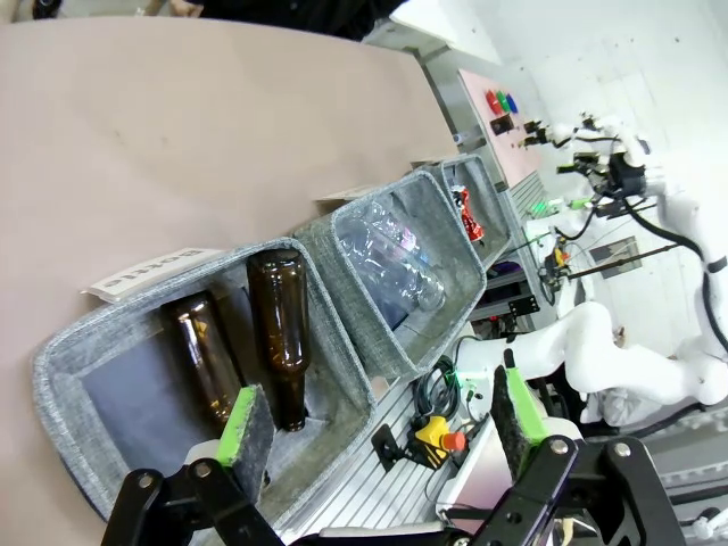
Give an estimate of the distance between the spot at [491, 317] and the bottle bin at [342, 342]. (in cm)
197.9 cm.
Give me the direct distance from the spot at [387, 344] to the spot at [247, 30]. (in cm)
50.5 cm.
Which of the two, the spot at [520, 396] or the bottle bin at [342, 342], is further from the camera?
The bottle bin at [342, 342].
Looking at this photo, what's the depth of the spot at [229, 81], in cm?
48.9 cm.
